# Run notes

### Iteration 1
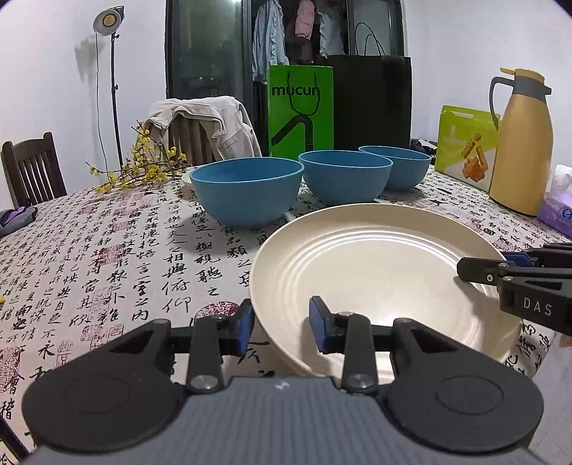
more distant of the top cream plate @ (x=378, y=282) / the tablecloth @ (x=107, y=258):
the tablecloth

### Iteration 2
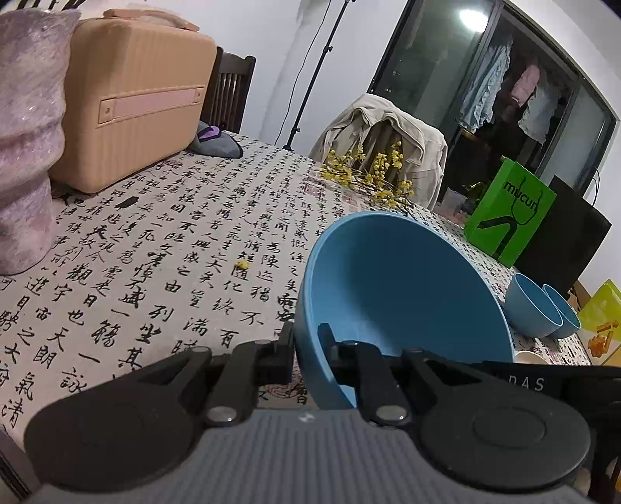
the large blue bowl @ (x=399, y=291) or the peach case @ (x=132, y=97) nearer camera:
the large blue bowl
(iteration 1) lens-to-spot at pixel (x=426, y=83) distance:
92.2 in
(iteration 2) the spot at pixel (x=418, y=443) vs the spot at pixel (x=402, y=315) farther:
the spot at pixel (x=402, y=315)
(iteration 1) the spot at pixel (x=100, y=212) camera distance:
17.2 in
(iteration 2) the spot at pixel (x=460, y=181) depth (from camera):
131.3 in
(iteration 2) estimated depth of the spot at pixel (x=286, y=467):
1.7 in
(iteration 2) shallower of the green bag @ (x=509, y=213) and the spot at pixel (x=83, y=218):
the spot at pixel (x=83, y=218)
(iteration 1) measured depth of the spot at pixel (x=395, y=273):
8.3 in
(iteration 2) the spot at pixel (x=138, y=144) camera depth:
14.0 in
